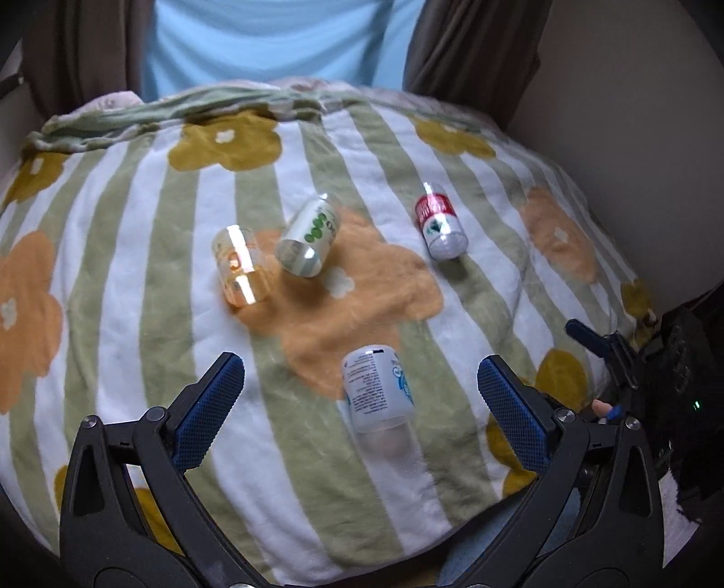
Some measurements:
Next: the spot at pixel (478, 80) or the spot at pixel (213, 170), which is closer to the camera? -> the spot at pixel (213, 170)
Next: the spot at pixel (583, 147) or the spot at pixel (480, 402), which is closer to the camera? -> the spot at pixel (480, 402)
Next: the spot at pixel (445, 96) or the spot at pixel (363, 100), which is closer to the camera? -> the spot at pixel (363, 100)
Can you measure the spot at pixel (478, 80) to the spot at pixel (445, 96)? Use inches. Round it. -> about 7 in
I'd like to know the distance between the spot at pixel (213, 170) and the spot at pixel (480, 402). Use inches. Round it. -> about 21 in
In this picture, how far from the camera is the spot at pixel (354, 355)? Use inches. Round it. -> about 9 in
